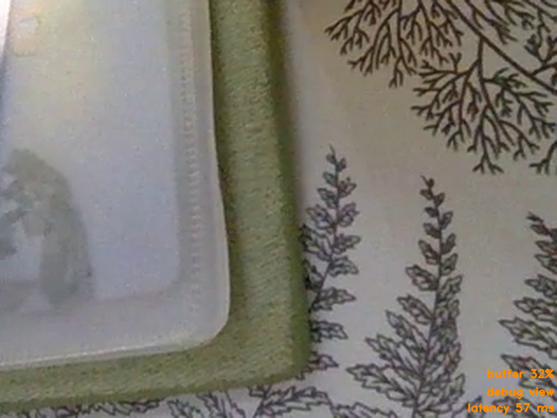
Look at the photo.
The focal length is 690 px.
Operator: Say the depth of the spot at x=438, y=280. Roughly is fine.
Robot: 8 cm
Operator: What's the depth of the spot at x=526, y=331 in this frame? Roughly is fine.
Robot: 7 cm
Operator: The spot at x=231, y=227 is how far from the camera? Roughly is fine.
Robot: 8 cm
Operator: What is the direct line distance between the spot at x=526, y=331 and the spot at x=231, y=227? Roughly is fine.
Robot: 4 cm
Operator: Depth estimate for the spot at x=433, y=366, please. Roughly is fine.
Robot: 8 cm
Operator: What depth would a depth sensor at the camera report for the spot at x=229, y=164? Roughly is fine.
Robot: 9 cm
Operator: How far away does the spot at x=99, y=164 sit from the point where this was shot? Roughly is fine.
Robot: 9 cm
